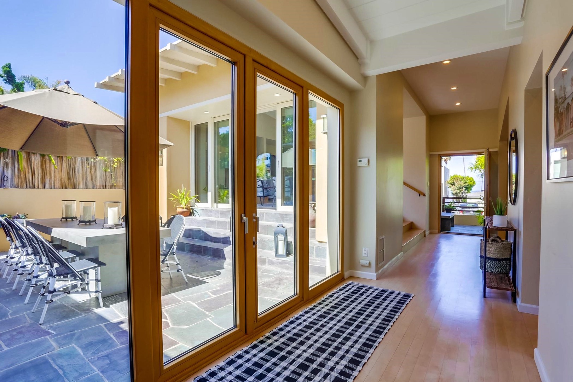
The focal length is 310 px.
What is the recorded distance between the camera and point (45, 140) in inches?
55.5

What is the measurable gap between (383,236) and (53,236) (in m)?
3.74

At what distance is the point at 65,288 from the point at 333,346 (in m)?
1.76

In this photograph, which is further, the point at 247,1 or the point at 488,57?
the point at 488,57

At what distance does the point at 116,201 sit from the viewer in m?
1.62

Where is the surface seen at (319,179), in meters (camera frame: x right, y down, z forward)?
(0.40, -0.14, 3.64)

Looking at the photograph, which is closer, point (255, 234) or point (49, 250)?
point (49, 250)

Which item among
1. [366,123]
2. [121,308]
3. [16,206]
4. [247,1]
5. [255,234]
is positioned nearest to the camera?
[16,206]

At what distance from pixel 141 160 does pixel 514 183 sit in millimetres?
3933

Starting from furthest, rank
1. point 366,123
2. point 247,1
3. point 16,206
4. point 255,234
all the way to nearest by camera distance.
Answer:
1. point 366,123
2. point 255,234
3. point 247,1
4. point 16,206

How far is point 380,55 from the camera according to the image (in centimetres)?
368

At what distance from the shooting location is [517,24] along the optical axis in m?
2.93

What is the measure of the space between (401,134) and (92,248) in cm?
467

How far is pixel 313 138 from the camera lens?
346cm

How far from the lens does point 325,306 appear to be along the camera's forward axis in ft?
10.0

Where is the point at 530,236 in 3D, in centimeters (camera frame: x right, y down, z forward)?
(228, 42, 286)

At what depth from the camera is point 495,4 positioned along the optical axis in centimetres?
301

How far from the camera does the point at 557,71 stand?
5.45ft

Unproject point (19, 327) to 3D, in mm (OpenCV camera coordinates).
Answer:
(-1118, 571, 1279)

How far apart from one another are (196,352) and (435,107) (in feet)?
23.9

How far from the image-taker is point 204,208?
218 cm

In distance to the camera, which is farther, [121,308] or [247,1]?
[247,1]

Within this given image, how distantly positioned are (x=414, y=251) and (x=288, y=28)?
185 inches
